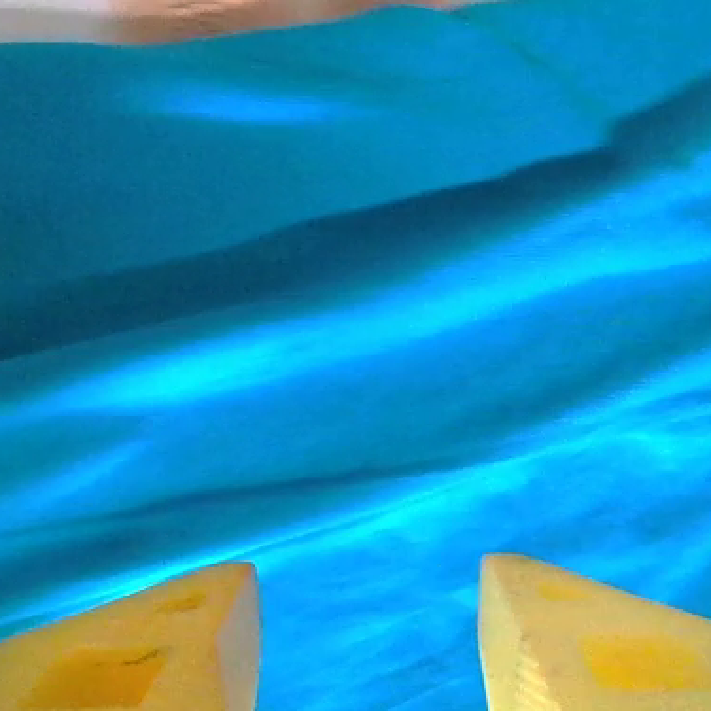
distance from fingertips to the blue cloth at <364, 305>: 75 mm.
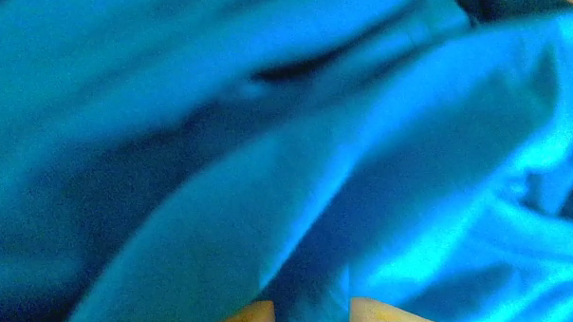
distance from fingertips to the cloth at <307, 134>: 46 mm.
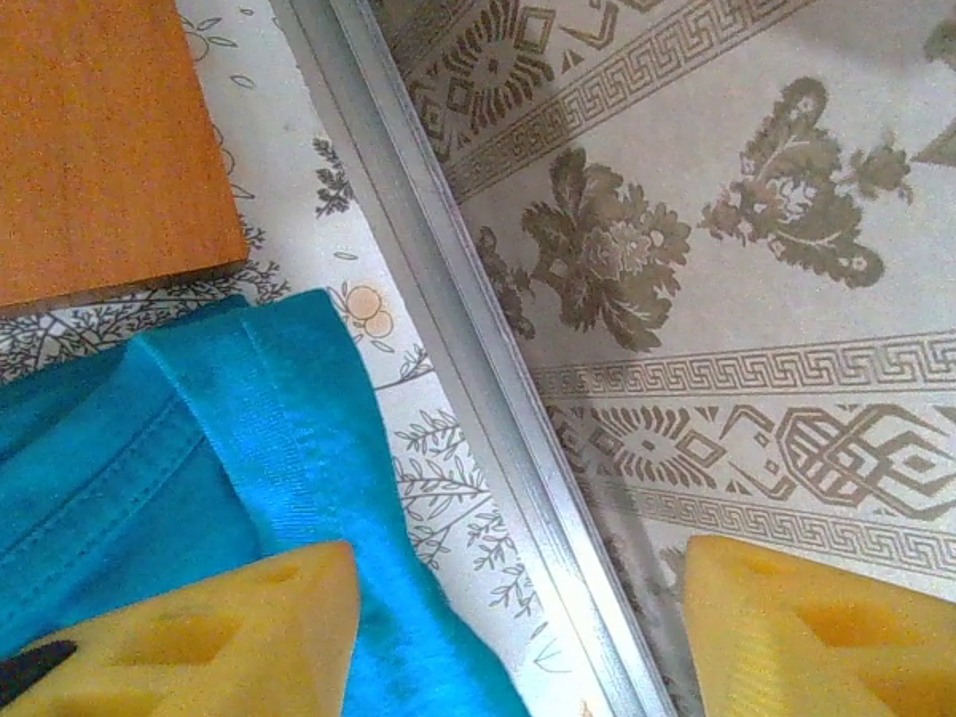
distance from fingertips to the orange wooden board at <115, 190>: 118 mm.
